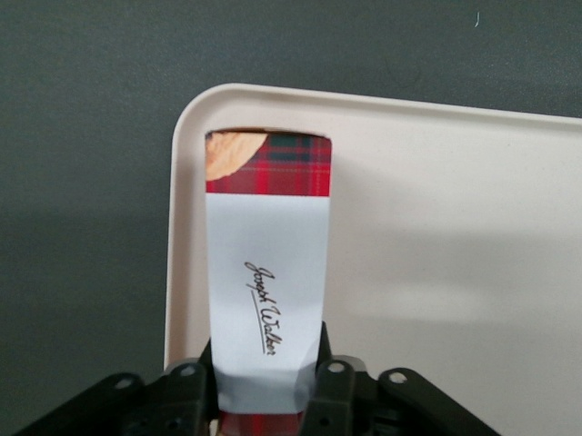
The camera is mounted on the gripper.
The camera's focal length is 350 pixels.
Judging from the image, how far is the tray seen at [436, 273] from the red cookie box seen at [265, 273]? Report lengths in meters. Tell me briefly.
Estimated: 0.13 meters.

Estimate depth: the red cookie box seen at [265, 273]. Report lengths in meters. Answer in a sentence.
I'd estimate 0.12 meters.

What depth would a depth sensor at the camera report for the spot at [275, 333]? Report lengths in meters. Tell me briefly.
0.12 meters, roughly.

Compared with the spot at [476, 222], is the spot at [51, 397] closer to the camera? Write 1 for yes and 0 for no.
0

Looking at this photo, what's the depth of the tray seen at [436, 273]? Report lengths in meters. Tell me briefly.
0.21 meters.

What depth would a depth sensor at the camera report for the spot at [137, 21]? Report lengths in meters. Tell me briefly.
0.19 meters, roughly.

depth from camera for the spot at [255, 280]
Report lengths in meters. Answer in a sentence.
It's 0.12 meters away.

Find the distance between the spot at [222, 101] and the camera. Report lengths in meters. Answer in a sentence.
The spot at [222, 101] sits about 0.19 meters away.

